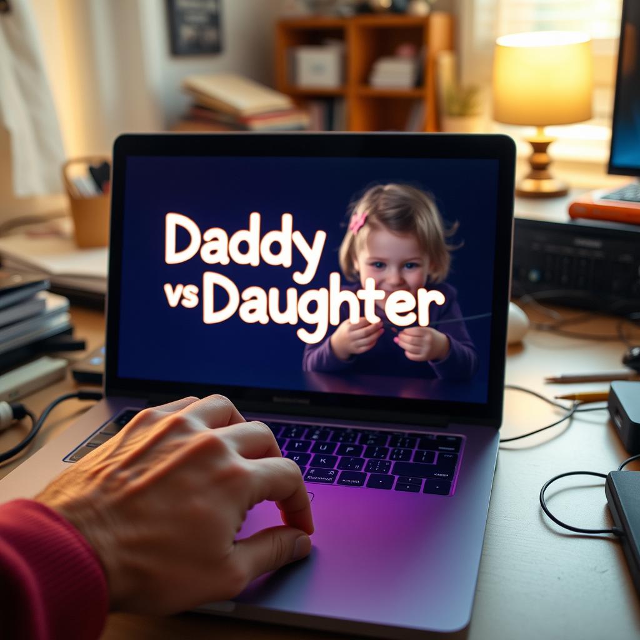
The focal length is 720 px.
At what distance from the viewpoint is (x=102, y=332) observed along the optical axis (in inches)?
43.1

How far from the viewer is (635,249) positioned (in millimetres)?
1038

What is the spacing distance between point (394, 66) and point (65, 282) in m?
1.36

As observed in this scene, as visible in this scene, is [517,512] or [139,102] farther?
[139,102]

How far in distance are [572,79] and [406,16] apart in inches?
28.7

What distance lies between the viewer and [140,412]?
593 mm

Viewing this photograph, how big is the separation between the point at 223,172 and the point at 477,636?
0.53 metres

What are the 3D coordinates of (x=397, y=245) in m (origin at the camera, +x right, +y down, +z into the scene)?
(0.08, -0.08, 0.74)

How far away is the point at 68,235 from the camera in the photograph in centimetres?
154

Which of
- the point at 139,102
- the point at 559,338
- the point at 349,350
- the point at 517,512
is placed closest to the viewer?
the point at 517,512

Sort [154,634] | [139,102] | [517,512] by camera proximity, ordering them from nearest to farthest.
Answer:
[154,634]
[517,512]
[139,102]

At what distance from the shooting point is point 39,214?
182cm

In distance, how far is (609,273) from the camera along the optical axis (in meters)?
1.07

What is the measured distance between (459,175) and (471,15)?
164 centimetres

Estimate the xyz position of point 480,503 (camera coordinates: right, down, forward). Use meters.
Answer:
(0.14, 0.16, 0.61)

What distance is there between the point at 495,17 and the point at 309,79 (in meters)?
0.60

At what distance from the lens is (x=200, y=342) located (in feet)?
2.61

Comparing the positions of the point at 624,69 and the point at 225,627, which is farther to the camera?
the point at 624,69

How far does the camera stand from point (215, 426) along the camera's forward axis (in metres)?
0.59

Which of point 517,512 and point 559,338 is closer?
point 517,512

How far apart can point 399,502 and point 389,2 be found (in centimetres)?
186

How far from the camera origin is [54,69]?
6.36 feet

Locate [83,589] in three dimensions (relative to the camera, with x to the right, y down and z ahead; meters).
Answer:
(-0.15, 0.17, 0.45)
